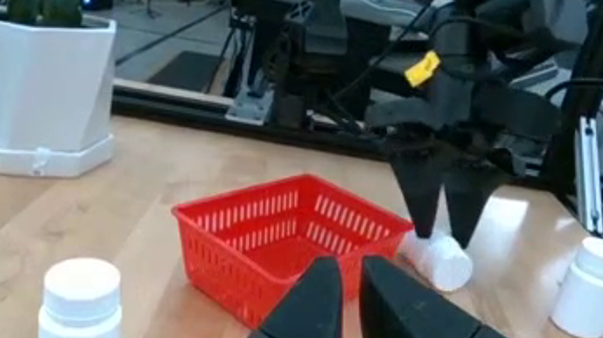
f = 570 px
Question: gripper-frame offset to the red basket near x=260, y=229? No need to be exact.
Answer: 4 cm left, 15 cm down, 33 cm forward.

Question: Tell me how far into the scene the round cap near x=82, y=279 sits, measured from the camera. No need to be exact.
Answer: About 28 cm.

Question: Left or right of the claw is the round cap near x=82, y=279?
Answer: Left.

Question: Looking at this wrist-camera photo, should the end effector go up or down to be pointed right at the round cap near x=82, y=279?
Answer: Down.

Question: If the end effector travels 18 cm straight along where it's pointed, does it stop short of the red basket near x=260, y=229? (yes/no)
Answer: Yes.

